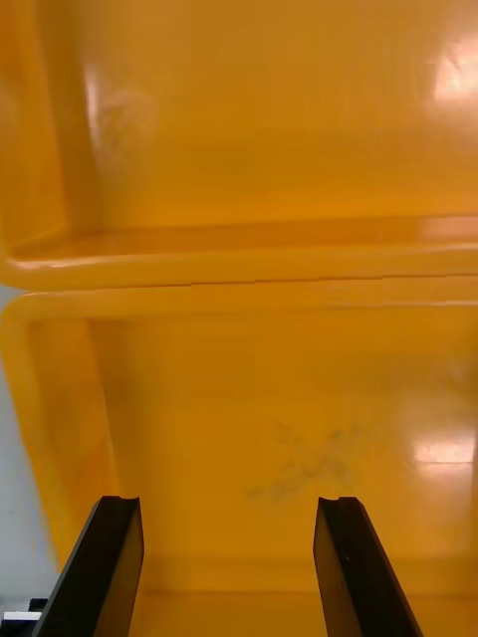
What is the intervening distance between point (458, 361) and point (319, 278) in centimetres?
14.1

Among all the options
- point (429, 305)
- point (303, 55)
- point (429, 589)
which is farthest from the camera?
point (429, 589)

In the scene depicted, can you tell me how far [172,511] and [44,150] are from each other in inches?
10.40

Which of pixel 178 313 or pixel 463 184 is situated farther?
pixel 463 184

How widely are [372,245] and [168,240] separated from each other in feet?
0.331

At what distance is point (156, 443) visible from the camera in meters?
0.284

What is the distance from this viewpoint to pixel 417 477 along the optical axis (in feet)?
0.927

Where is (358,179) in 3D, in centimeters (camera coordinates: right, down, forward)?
(7.2, -7.8, 22.1)

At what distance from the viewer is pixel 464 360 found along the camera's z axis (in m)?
0.253

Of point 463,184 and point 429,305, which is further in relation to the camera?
point 463,184

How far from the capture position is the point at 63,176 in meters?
0.227

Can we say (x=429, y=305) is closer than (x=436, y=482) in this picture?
Yes

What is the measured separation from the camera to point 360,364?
0.257m

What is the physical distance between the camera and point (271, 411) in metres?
0.271

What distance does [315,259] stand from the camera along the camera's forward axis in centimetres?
17.3

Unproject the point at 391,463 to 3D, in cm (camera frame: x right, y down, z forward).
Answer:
(11.5, 10.4, 28.0)

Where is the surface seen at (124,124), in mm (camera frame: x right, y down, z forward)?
(-59, -108, 218)

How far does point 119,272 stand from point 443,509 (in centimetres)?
28.9

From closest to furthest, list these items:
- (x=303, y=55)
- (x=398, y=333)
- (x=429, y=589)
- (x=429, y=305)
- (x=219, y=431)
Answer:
1. (x=429, y=305)
2. (x=303, y=55)
3. (x=398, y=333)
4. (x=219, y=431)
5. (x=429, y=589)

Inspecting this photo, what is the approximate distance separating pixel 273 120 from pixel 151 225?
0.090 metres

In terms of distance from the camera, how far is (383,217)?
22.7 cm

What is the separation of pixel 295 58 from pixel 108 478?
29.6 centimetres

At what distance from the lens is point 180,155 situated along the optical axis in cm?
22.1
